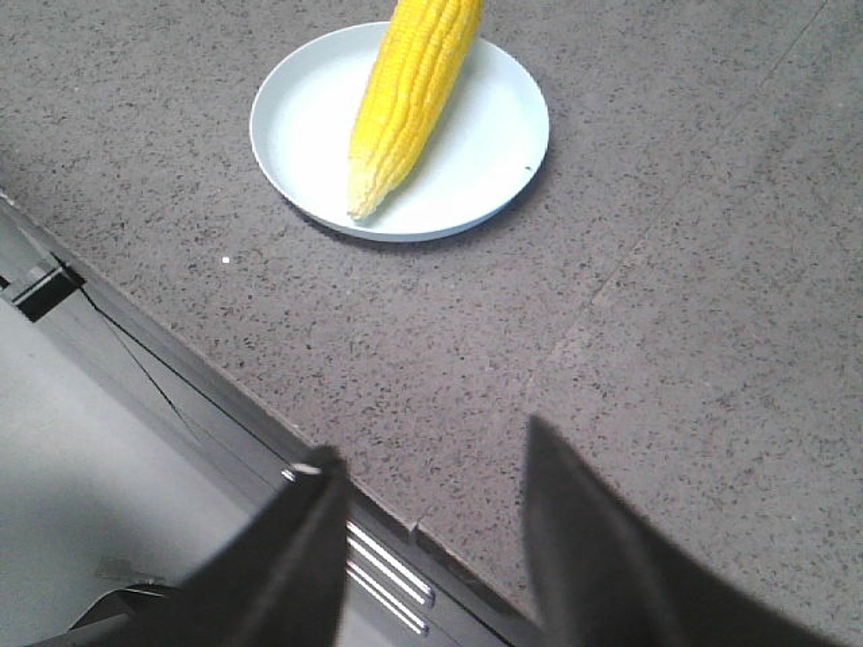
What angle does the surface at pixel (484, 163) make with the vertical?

approximately 87 degrees

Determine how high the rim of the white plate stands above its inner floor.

approximately 17 millimetres

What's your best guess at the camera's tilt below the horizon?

approximately 60 degrees

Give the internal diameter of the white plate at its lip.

approximately 176 millimetres

